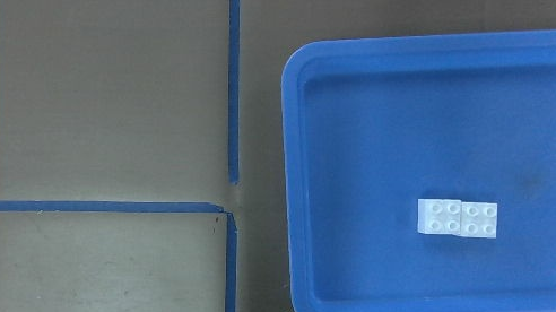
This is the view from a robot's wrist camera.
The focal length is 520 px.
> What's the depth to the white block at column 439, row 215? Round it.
48 cm
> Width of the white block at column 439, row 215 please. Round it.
4 cm
